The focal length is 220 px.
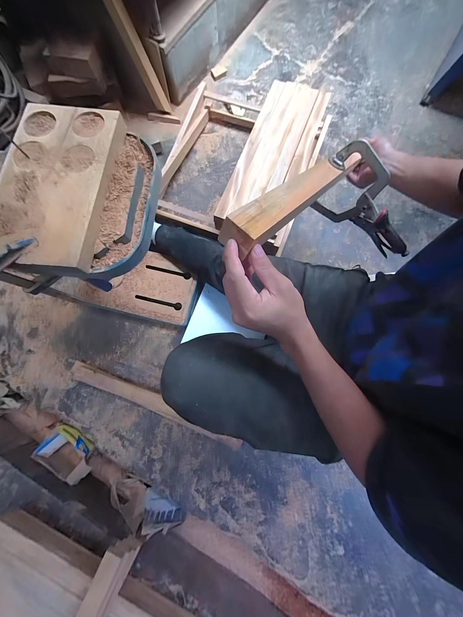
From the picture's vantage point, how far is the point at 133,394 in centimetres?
68.7

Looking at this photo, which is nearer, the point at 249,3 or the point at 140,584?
the point at 140,584

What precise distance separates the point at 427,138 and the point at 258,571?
1901mm

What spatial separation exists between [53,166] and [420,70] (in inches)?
69.81

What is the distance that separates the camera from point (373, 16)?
1.242m

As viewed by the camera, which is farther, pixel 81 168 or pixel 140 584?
pixel 140 584

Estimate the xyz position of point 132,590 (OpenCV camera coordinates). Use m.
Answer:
(-0.263, 0.752, 0.579)

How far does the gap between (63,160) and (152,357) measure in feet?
1.905

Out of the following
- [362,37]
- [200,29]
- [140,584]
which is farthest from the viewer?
[362,37]

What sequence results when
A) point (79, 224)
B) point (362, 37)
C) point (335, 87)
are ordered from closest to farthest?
point (79, 224)
point (335, 87)
point (362, 37)

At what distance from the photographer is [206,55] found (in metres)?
1.018

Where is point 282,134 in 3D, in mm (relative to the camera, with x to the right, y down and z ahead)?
(178, -613, 765)

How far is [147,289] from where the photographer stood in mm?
751

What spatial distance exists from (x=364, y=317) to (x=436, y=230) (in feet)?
2.450

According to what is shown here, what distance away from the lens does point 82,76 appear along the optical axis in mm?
856

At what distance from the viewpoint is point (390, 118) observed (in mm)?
1024

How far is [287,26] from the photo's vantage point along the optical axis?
1.204 metres

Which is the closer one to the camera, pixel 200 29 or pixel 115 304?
pixel 115 304

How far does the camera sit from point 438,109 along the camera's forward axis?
102.6 centimetres

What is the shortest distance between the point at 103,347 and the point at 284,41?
178.9cm

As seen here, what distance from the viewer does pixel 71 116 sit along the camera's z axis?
333 mm

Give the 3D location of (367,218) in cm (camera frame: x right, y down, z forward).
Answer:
(28.4, -18.7, 45.4)

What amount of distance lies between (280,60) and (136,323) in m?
1.502
